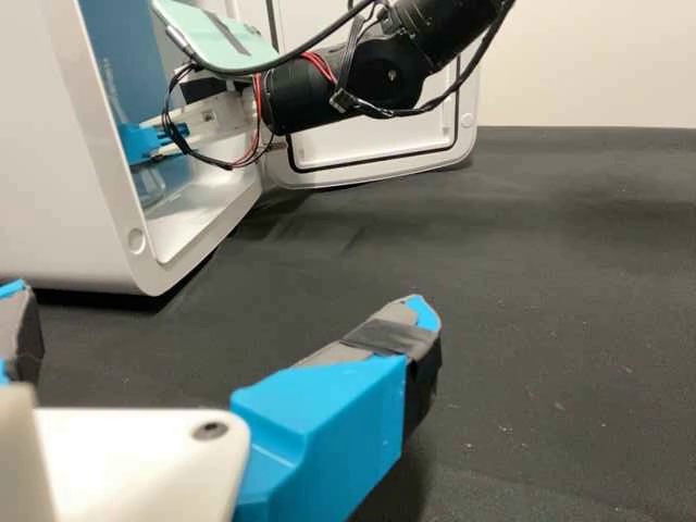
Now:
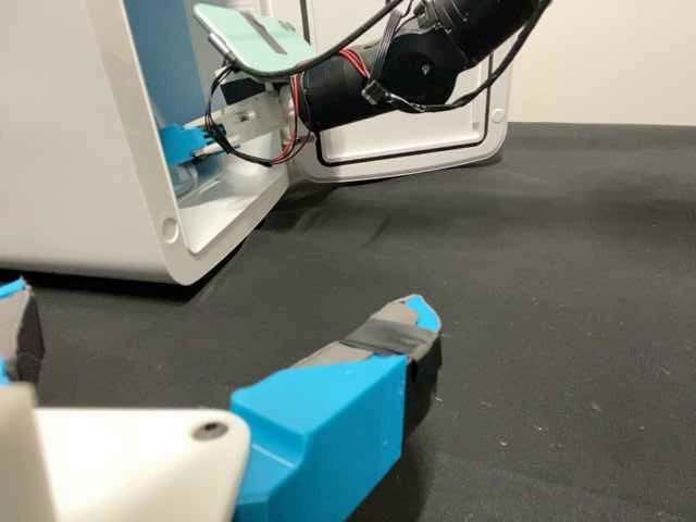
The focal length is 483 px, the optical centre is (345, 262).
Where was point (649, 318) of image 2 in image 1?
[611, 316]
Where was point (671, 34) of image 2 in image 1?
[633, 38]
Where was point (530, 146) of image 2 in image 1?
[500, 149]
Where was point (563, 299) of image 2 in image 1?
[530, 300]
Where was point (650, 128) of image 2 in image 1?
[616, 130]
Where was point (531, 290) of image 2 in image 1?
[498, 292]
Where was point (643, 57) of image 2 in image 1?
[607, 61]
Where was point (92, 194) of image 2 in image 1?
[55, 206]
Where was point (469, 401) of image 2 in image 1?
[436, 405]
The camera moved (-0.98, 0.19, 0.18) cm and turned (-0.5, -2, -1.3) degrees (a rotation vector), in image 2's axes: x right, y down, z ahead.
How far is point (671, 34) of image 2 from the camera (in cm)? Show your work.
Same point in image 1: (633, 38)
Lens distortion: small
Corrected for the turn = (633, 38) rotated by (0.5, 2, 1.3) degrees = (663, 35)
Shift in x = 663 - 671 = -8 px, too small to triangulate
Estimated depth ≈ 64.3 cm
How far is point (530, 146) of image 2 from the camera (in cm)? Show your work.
Same point in image 1: (500, 149)
Lens distortion: small
Corrected for the turn = (500, 149) rotated by (0.5, 2, 1.3) degrees = (522, 147)
Shift in x = 522 - 530 = -8 px, too small to triangulate
Estimated depth ≈ 66.4 cm
